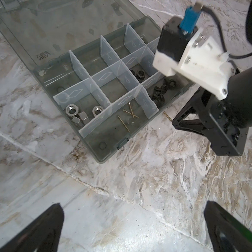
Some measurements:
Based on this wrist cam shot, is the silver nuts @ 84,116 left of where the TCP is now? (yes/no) Yes
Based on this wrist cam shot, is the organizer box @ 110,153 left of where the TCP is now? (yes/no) Yes
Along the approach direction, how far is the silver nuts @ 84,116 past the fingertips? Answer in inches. 7.8in
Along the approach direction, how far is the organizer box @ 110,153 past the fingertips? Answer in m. 0.156m
